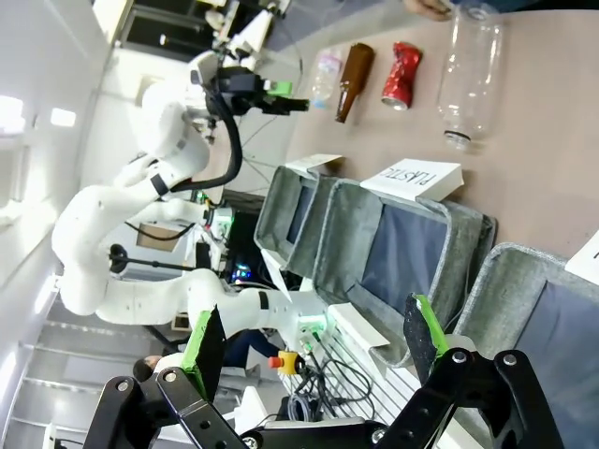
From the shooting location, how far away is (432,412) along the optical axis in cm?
7.4

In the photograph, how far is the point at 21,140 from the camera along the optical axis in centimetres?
239.0

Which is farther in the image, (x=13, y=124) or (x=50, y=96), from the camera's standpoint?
(x=50, y=96)

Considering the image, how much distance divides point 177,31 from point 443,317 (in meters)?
6.109

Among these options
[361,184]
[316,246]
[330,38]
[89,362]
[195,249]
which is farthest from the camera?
[89,362]

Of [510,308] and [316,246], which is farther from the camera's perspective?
[316,246]

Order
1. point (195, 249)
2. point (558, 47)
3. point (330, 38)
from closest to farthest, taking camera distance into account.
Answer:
point (558, 47), point (195, 249), point (330, 38)

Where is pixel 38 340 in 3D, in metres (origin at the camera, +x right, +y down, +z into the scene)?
(-3.002, 1.256, 2.947)

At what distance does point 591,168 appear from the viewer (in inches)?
11.35

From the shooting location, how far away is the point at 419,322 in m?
0.126

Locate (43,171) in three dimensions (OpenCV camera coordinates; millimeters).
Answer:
(-2942, -678, 3084)

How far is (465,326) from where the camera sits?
0.333 meters

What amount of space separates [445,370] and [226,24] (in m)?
5.185

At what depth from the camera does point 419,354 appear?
121mm

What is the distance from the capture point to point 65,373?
2730 millimetres

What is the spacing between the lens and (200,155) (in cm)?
66.0

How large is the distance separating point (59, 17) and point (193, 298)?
3588mm

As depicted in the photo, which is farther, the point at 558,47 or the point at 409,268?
the point at 409,268

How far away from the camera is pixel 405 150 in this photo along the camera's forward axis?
594 millimetres

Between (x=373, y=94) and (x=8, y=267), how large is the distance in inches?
139.92

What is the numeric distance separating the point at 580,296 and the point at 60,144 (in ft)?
15.574

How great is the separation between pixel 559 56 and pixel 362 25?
232.2 centimetres

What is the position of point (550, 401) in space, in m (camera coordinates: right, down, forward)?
(0.290, 0.198, 0.281)
